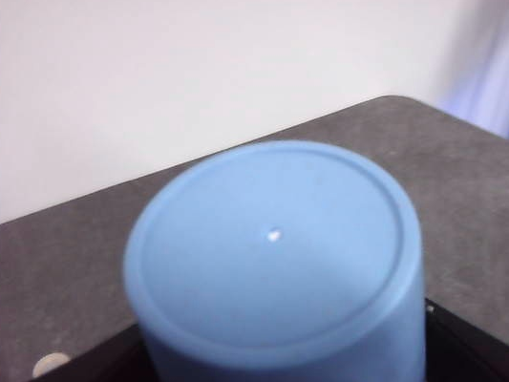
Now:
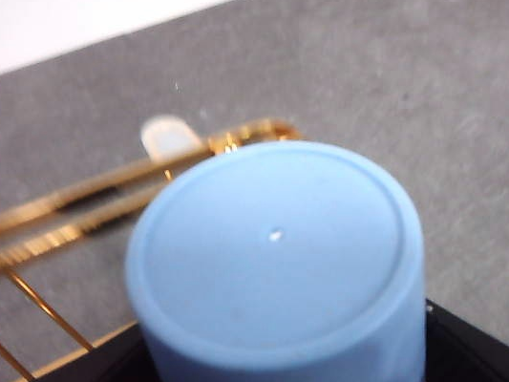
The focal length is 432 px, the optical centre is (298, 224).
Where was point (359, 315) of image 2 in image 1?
moved
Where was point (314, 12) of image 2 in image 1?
hidden
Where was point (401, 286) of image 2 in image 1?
moved
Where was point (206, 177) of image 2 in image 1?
moved
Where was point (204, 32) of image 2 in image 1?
hidden
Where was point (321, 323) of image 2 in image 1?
moved
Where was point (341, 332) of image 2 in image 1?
moved
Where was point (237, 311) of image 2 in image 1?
moved
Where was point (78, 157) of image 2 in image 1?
[95, 291]
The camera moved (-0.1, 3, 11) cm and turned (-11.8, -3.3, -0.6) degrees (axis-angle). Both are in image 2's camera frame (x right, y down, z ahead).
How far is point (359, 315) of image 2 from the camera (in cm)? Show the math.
Match in image 1: it moved, so can't triangulate
Depth by eye ~ 7.2 cm
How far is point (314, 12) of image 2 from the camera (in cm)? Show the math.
Match in image 1: hidden, so can't triangulate
Depth by eye ~ 53.0 cm
